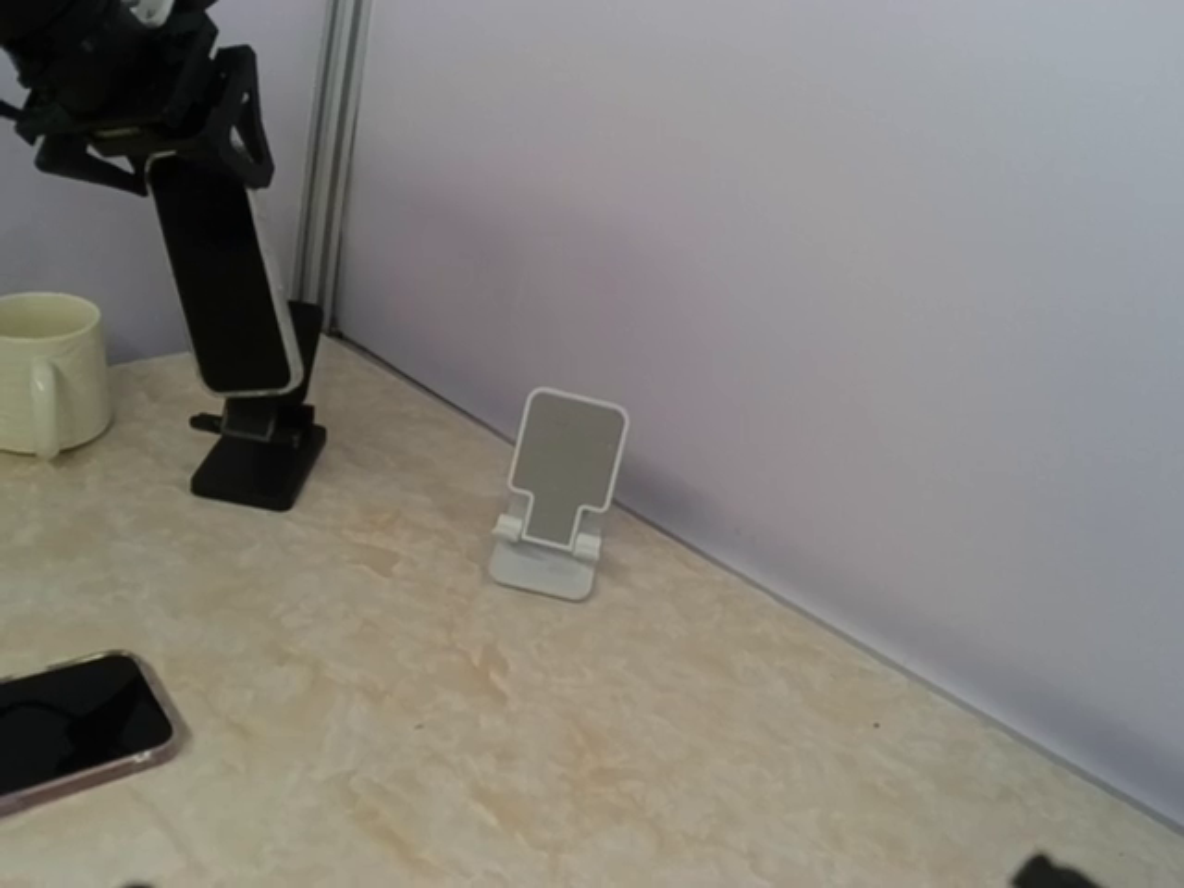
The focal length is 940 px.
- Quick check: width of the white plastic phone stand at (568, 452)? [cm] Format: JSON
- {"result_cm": 6.4}
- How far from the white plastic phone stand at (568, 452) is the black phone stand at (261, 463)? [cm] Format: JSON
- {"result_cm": 21.9}
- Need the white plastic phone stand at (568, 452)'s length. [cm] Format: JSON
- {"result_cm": 12.4}
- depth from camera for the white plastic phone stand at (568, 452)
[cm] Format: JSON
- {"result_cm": 58.4}
